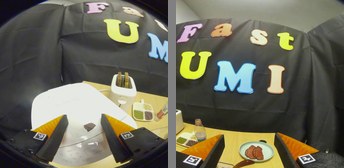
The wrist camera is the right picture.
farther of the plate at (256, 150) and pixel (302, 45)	pixel (302, 45)
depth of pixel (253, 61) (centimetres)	90
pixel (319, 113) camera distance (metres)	0.73
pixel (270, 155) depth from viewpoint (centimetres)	38
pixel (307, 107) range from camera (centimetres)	87
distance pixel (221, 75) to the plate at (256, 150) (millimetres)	725
